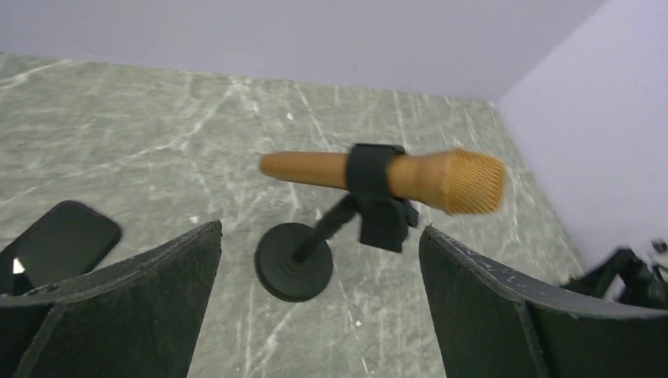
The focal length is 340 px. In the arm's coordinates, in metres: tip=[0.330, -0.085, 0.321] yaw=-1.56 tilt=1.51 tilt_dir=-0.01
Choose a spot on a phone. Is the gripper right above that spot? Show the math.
Phone: pixel (68, 240)
Spot straight below the gripper: (222, 351)
Offset right in the image ≈ -0.185 m
Offset up in the image ≈ 0.092 m
Image right, in the arm's axes = (cos(yaw), sin(yaw)) = (cos(-1.56), sin(-1.56)) = (0.011, -1.000)
Image up, in the arm's axes = (-sin(yaw), cos(yaw)) = (1.000, 0.011)
Move = offset right × image right + offset up × image up = -0.185 × (0.011, -1.000) + 0.092 × (1.000, 0.011) = (0.090, 0.186) m
New position = tip + move = (0.330, -0.085) + (0.090, 0.186) = (0.420, 0.101) m
Distance to move = √(0.090² + 0.186²) = 0.207 m
Lined up (within 0.02 m)? 0.207 ≥ 0.02, so no
